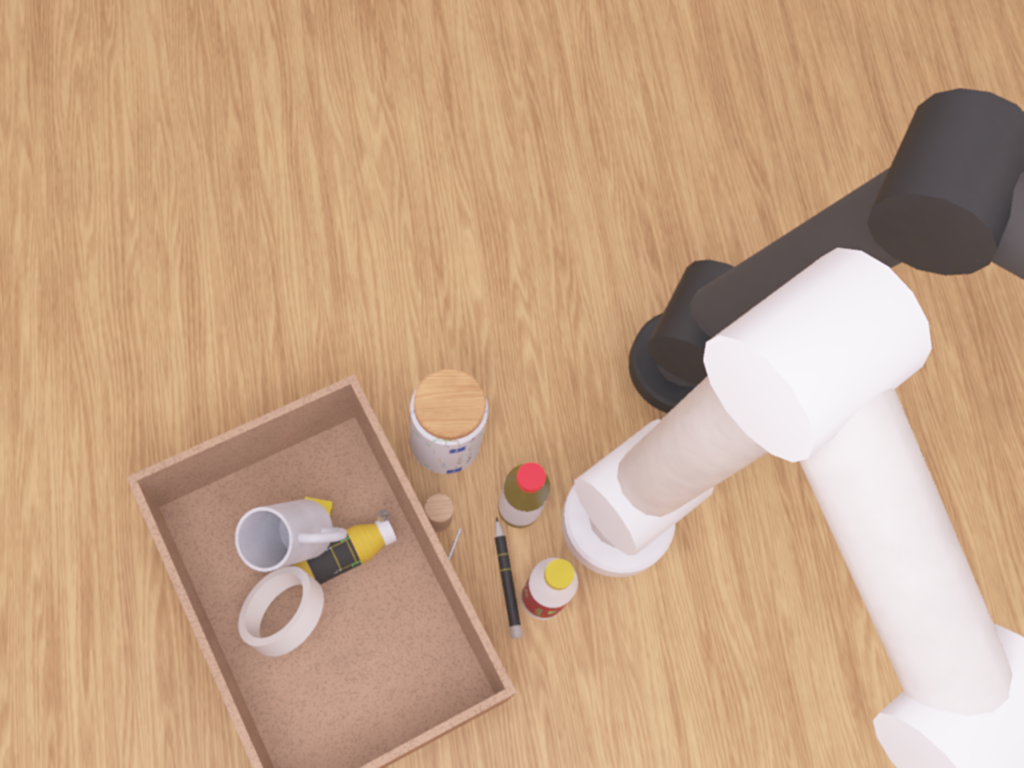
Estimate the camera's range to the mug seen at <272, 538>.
Its depth is about 1.24 m.

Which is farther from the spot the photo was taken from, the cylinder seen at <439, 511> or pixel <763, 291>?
The cylinder seen at <439, 511> is the more distant one.

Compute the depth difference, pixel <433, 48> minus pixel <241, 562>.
0.26 m.

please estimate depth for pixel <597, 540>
I'd estimate 1.30 m.

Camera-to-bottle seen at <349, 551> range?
Approximately 1.26 m.

